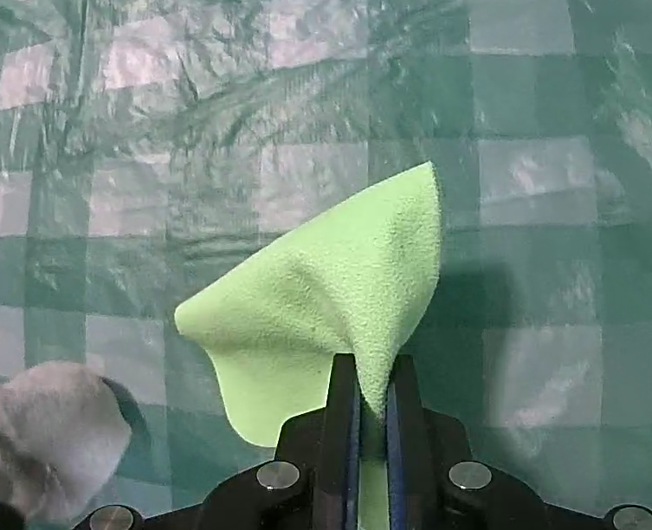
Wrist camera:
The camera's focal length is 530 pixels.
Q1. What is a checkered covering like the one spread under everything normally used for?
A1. It is normally used to cover and protect a table.

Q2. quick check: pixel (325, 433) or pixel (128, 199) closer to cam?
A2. Going with pixel (325, 433).

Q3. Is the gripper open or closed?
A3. The gripper is closed on the item between its fingers.

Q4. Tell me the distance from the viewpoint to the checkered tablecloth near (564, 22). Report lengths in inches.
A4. Its depth is about 6.0 in.

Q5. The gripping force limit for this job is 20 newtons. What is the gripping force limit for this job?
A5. 20 newtons

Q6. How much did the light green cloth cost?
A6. I can't tell the price of the cloth from the photo.

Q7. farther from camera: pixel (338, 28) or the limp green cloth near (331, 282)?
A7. Pixel (338, 28).

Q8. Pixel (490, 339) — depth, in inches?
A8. Somewhere near 5.9 in.

